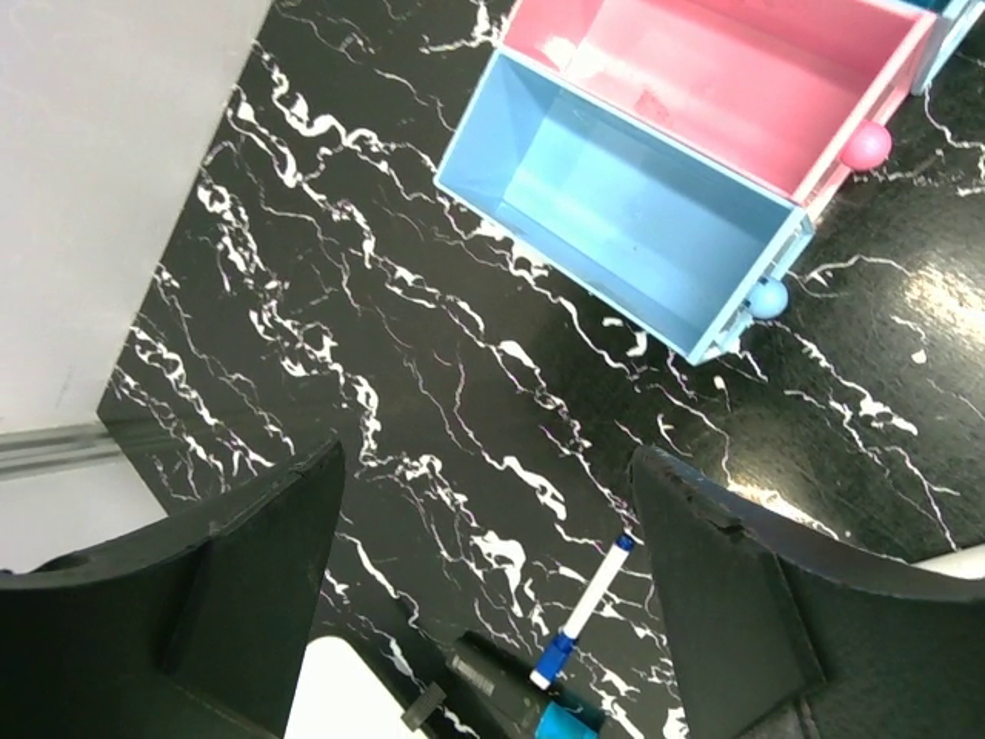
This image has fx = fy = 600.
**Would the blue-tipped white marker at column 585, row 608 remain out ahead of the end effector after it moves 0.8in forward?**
yep

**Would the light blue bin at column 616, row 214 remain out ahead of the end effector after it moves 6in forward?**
yep

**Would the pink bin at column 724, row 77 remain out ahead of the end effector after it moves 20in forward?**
nope

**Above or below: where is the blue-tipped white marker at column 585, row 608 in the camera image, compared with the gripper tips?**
In the camera image, the blue-tipped white marker at column 585, row 608 is below the gripper tips.

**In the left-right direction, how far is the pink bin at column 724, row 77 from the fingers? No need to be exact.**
Something like 12cm to the right.

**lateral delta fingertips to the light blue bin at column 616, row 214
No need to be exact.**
About 7cm to the right, I think.

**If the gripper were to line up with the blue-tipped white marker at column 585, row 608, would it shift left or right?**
Right, no doubt.

